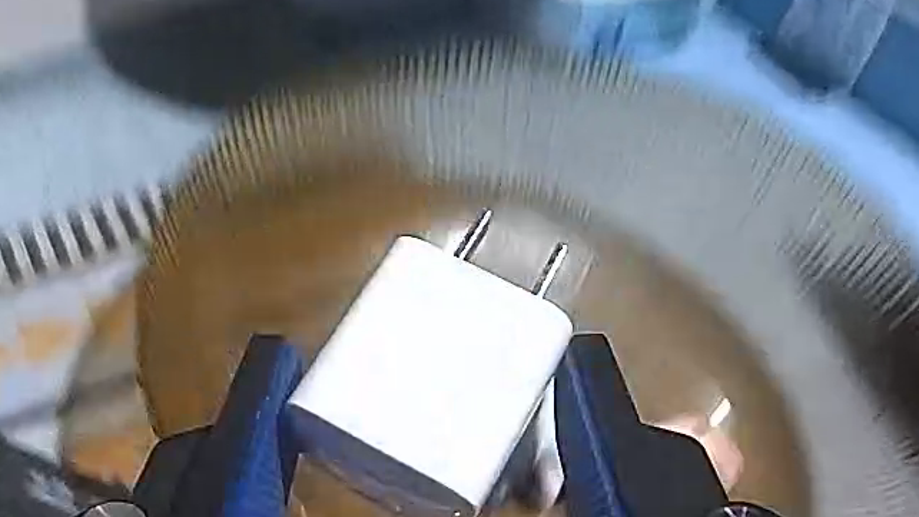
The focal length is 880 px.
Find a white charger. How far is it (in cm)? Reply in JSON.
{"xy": [418, 401], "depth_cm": 10.1}
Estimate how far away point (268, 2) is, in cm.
44.8
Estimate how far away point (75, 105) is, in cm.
38.8
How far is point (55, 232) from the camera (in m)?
0.331
